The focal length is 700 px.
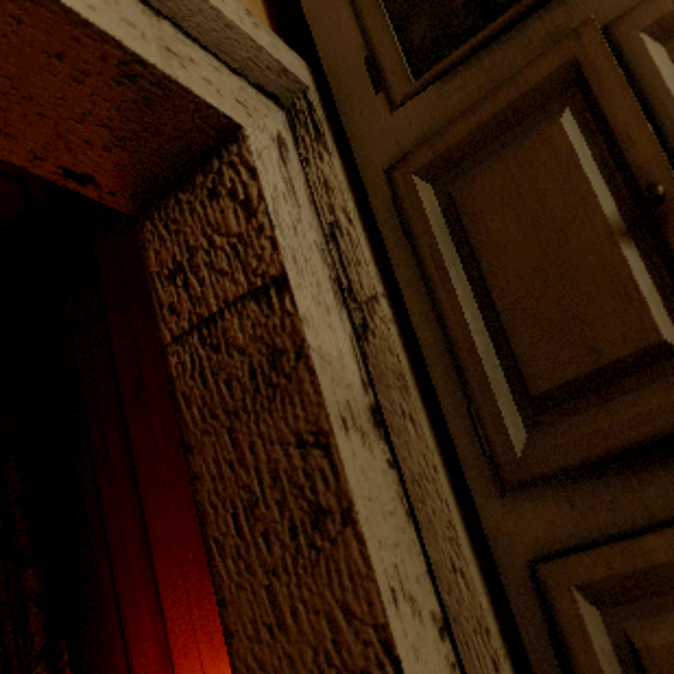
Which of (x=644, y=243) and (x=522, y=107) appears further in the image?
(x=522, y=107)

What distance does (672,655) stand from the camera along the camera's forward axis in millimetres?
707

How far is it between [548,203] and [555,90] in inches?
5.6

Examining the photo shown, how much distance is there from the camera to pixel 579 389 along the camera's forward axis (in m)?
0.81

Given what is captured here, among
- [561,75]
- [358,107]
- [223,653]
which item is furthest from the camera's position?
[223,653]

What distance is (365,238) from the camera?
1.02 meters

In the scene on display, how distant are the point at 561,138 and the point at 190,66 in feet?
1.49

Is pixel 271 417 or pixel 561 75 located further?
pixel 561 75

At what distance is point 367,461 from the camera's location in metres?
0.81

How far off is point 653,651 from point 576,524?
0.15 meters

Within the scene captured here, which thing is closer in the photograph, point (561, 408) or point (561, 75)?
point (561, 408)

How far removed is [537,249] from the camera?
86 centimetres

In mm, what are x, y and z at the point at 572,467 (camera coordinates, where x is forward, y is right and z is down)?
(792, 261, 150)

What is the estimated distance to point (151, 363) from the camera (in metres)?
1.93

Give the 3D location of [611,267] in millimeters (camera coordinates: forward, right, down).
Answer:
(802, 299, -72)

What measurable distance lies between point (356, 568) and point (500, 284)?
0.39 meters

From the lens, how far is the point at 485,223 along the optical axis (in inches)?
35.6

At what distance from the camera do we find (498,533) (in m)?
0.83

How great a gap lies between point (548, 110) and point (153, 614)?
1.51 meters

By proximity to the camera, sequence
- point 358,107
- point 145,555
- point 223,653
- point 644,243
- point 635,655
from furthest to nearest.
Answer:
point 145,555 > point 223,653 > point 358,107 > point 644,243 > point 635,655

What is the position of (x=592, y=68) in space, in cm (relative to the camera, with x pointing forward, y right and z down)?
(86, 29, -30)

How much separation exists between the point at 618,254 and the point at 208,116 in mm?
517

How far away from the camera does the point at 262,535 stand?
2.62 feet
